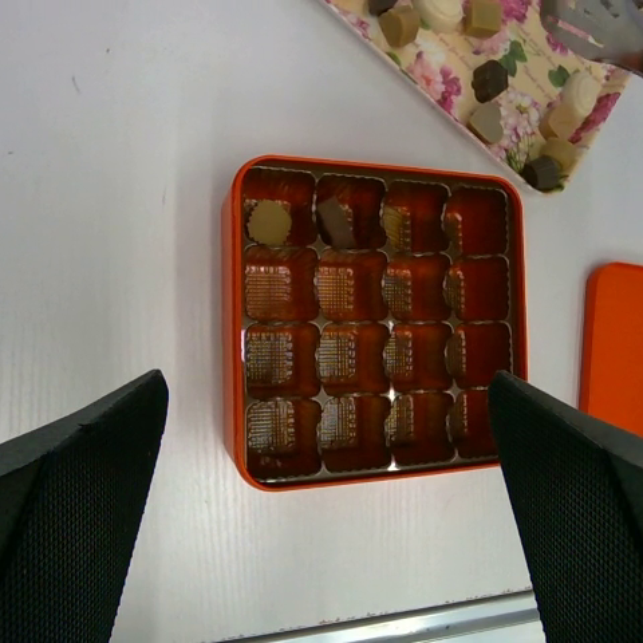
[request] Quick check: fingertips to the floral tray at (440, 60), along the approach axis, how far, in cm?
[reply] Something like 30.6 cm.
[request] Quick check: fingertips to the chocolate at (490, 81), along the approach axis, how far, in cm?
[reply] Something like 29.1 cm.
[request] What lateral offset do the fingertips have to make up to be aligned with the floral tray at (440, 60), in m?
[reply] Around 0.079 m to the right.
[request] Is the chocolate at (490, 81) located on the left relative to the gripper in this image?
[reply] No.
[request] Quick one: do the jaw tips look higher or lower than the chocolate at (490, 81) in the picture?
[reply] The jaw tips are lower in the picture.
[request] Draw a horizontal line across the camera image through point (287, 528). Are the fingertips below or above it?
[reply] In the camera image, the fingertips are above point (287, 528).
